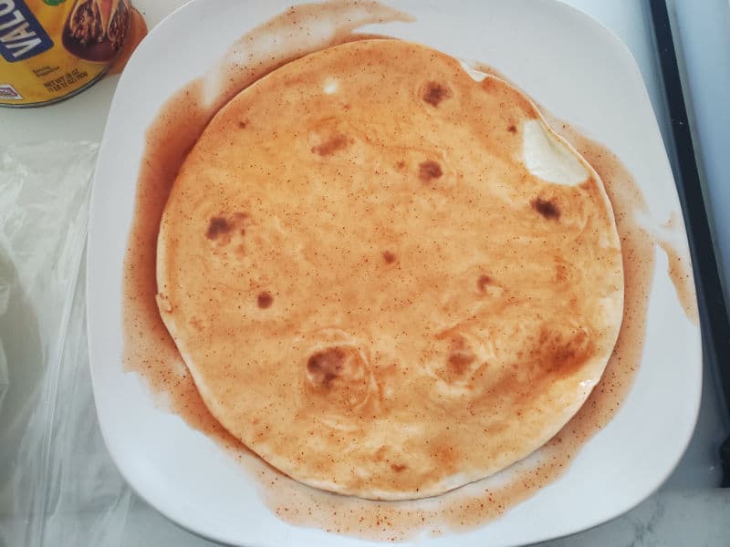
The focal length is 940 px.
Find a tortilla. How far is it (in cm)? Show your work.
Pixel: (387, 273)
Edge pixels: (190, 152), (588, 393)
Span in the image = sqrt((588 - 190)^2 + (393 - 152)^2) = 465 px
Actual span: about 20.0 cm
Depth = focal length * actual span / span in the image = 940 * 20.0 / 465 = 40.4 cm
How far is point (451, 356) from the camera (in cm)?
39.5
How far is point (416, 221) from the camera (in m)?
0.407
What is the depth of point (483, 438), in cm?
39.1
